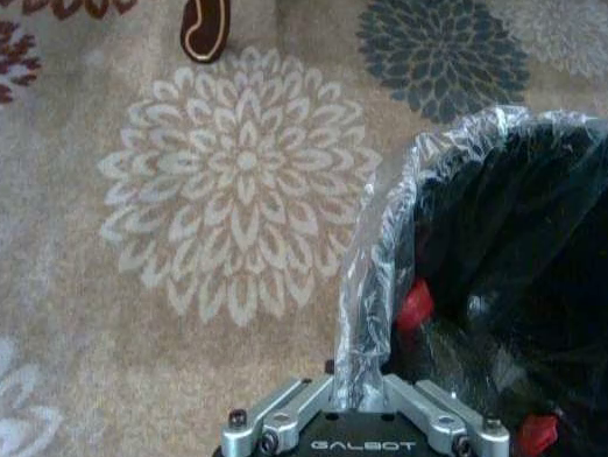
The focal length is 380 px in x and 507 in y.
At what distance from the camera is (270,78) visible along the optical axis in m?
0.720

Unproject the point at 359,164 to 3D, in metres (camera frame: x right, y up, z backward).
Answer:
(0.095, 0.082, -0.641)

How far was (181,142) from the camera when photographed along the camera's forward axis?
25.30 inches

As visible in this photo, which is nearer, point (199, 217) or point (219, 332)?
point (219, 332)

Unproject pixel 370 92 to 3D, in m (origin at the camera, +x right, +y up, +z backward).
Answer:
(0.129, 0.195, -0.719)

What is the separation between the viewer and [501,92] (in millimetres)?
740

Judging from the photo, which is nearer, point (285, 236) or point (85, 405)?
point (85, 405)

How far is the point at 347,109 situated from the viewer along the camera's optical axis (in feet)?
2.287

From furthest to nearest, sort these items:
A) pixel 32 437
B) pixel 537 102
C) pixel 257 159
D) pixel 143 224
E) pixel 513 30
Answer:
1. pixel 513 30
2. pixel 537 102
3. pixel 257 159
4. pixel 143 224
5. pixel 32 437

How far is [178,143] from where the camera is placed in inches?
25.30

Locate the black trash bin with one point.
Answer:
[560, 265]

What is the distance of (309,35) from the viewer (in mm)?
782

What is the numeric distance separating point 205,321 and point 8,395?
8.96 inches

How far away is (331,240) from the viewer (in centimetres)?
57.4

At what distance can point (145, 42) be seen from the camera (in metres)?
0.744

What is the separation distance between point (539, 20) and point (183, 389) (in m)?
0.957

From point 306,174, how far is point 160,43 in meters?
0.360

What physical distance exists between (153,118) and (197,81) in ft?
0.322
